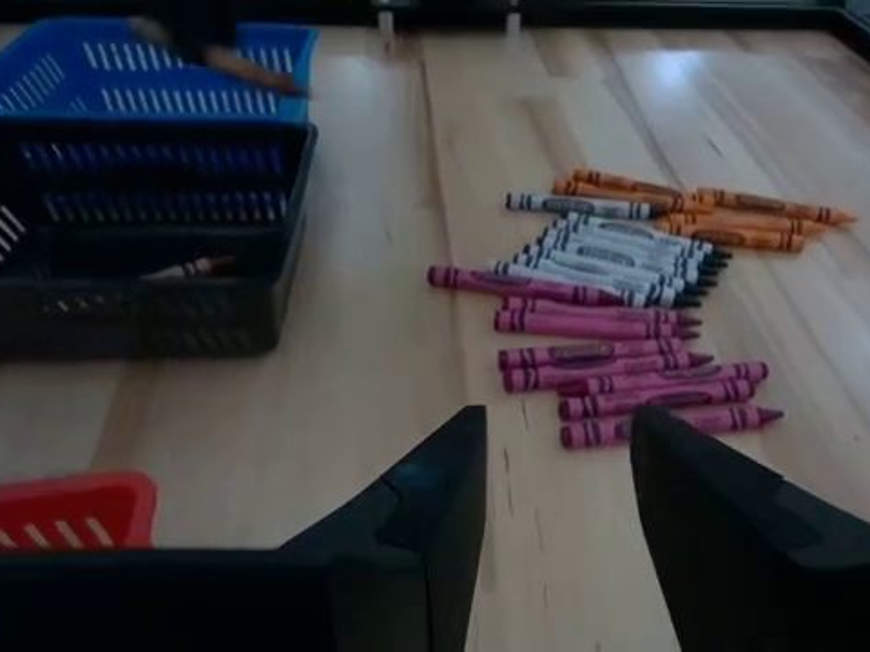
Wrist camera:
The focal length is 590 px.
Carrying the blue basket near (75,71) to the crayon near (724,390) means a horizontal move to the right in the frame.
The side of the image the crayon must move toward to reach the black basket near (67,207) is the left.
Vertical direction of the blue basket near (75,71) from the black basket near (67,207) in the frame: up
The vertical direction in the picture that takes the crayon to the blue basket near (75,71) is up.
